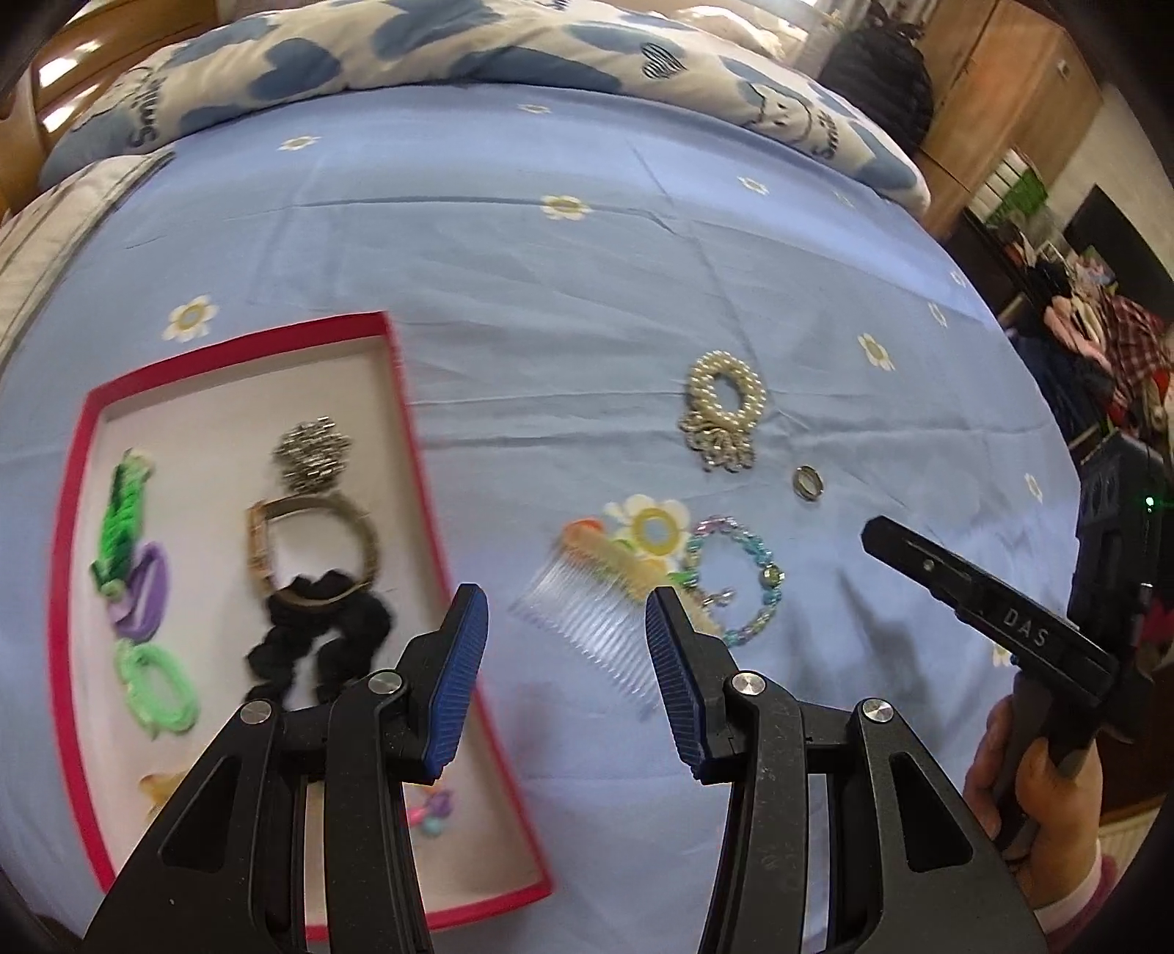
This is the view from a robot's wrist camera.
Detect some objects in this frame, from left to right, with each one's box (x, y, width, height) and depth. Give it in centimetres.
white blue patterned quilt: [0, 83, 1079, 871], 29.1 cm
black scrunchie: [246, 570, 147, 137], 15.4 cm
blue bead bracelet: [673, 516, 112, 131], 21.7 cm
pearl bracelet: [679, 351, 87, 122], 25.7 cm
silver ring: [792, 465, 32, 37], 25.9 cm

